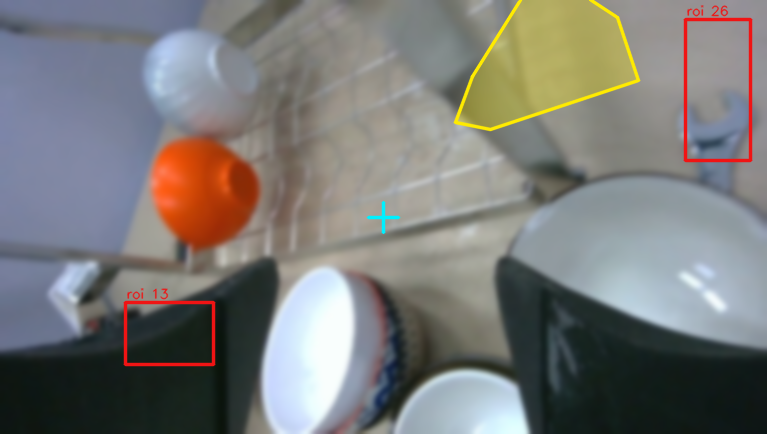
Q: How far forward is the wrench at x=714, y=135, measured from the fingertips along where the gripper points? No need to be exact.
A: 10 cm
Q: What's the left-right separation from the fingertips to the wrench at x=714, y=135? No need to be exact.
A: right by 19 cm
